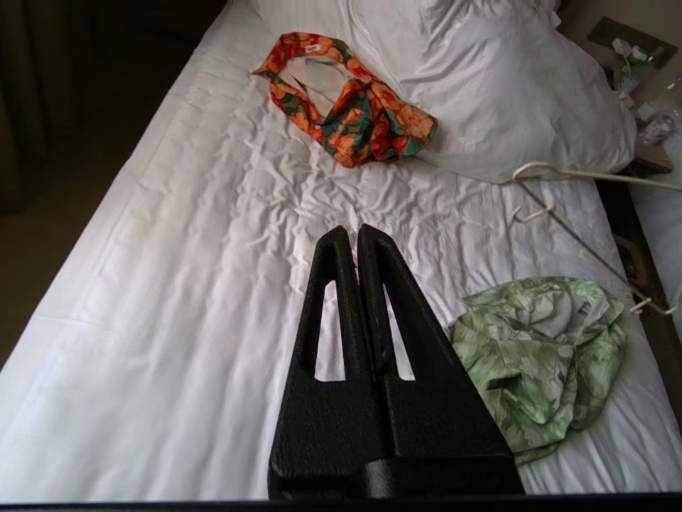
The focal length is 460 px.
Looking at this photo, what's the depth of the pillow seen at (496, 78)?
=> Approx. 106.5 centimeters
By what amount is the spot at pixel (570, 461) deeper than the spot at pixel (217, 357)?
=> Approx. 10.5 centimeters
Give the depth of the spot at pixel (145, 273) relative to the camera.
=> Approx. 70.8 centimeters
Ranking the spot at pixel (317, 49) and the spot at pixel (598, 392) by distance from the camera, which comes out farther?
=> The spot at pixel (317, 49)
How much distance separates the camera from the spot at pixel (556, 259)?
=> Approx. 109.6 centimeters
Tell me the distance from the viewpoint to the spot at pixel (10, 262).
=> Approx. 112.0 centimeters
